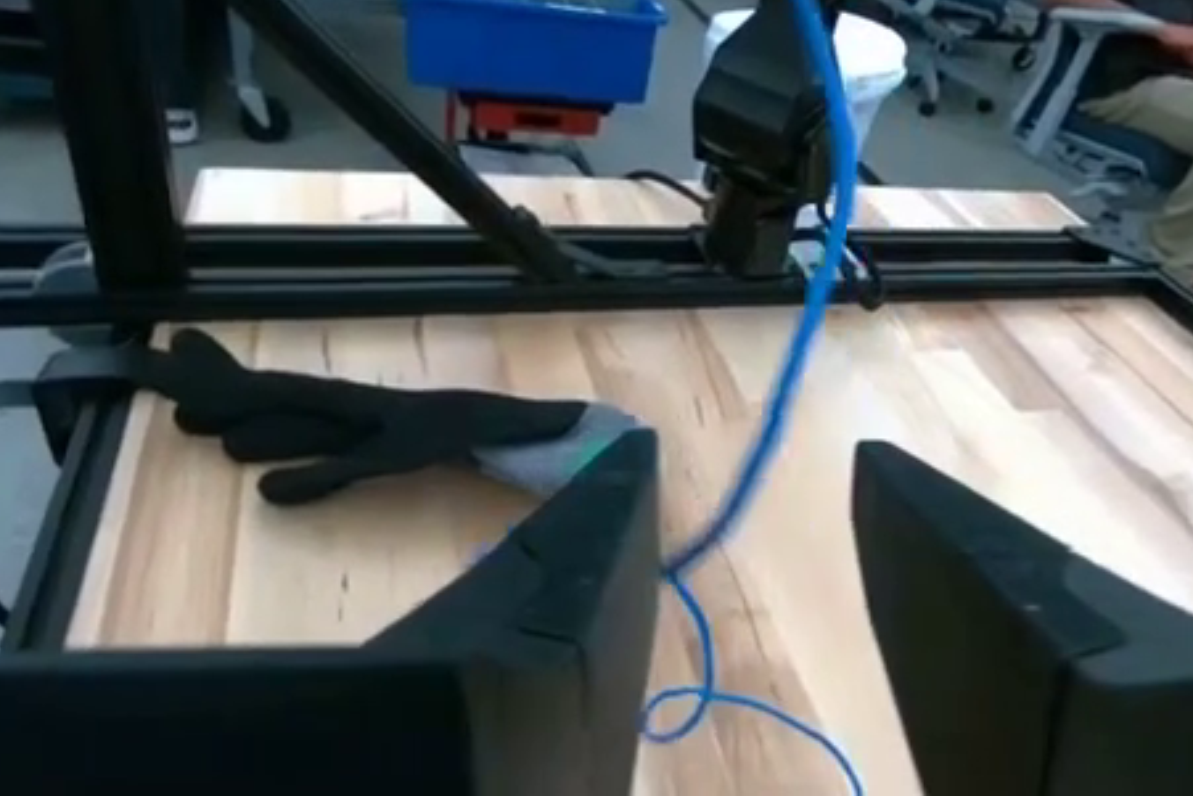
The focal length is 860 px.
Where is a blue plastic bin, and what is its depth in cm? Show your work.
Position in the image: (533, 27)
Edge pixels: (402, 13), (655, 36)
Span in pixels = √((655 − 402)² + (36 − 13)²) = 254 px
Actual span ≈ 52.4 cm
Distance = focal length × actual span / span in pixels = 860 × 52.4 / 254 = 177.4 cm
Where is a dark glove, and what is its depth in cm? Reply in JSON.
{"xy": [379, 429], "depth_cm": 38.9}
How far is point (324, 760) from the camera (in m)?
0.036
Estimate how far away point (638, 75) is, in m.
1.903
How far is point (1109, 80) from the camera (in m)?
2.021
